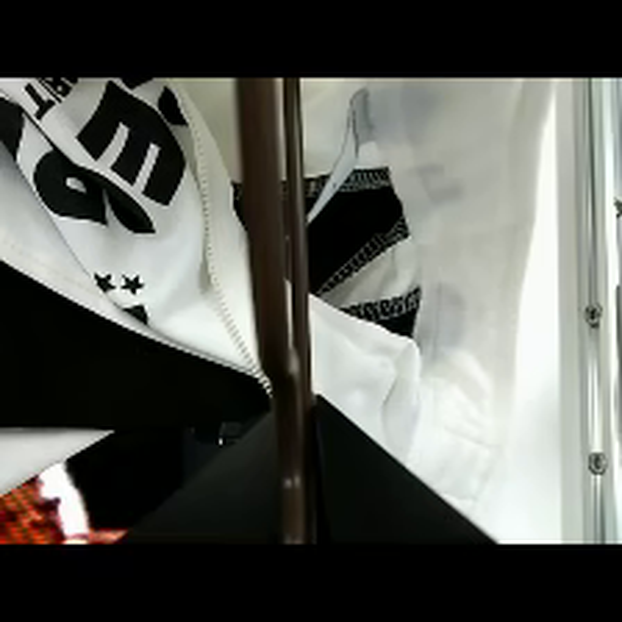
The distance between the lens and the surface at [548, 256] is 31.5 cm.
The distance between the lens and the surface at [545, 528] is 28.7 cm.
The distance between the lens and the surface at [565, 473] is 29.6 cm.
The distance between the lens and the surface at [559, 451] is 29.7 cm.
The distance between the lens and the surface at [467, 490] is 27.7 cm.
